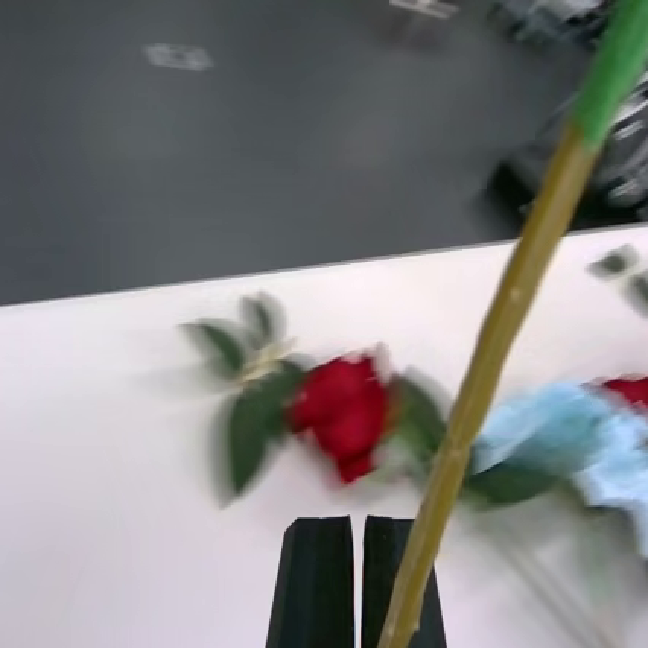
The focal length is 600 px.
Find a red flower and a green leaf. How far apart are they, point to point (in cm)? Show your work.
Red flower: at (349, 411), depth ≈ 39.2 cm
Green leaf: at (502, 482), depth ≈ 42.6 cm
Offset in the image plane ≈ 12.6 cm
Depth offset = 42.6 - 39.2 = 3.4 cm
Total distance = √(offset in the image plane² + depth offset²) = √(12.6² + 3.4²) = 13.1 cm
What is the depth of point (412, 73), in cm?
348.2
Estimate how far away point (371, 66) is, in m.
3.299
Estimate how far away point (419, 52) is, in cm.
380.3
